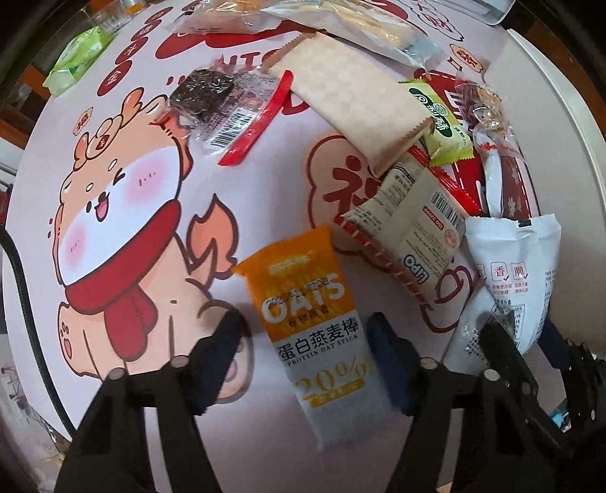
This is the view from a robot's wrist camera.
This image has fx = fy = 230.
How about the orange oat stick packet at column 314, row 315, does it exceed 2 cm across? Yes
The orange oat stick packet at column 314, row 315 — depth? About 104 mm
